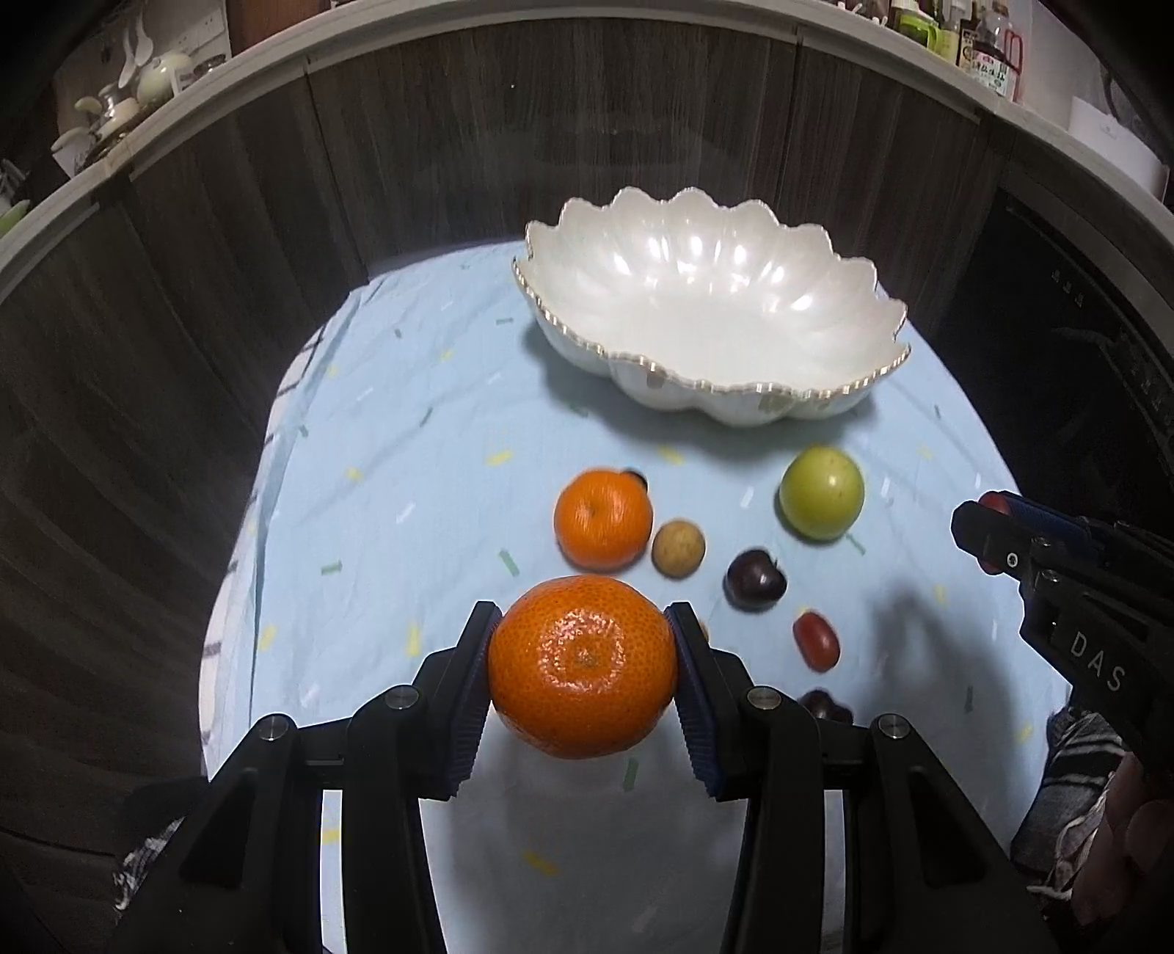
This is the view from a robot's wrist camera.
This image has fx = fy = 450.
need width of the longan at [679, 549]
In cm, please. Around 2.6 centimeters across.
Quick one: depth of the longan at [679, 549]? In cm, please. It's about 20.8 centimeters away.
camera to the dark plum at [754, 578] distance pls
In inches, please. 7.8 inches or so.
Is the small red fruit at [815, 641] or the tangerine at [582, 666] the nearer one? Looks like the tangerine.
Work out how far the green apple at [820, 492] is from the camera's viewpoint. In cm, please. 20.4 centimeters.
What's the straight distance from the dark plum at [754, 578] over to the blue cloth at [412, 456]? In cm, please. 20.5 centimeters or so.
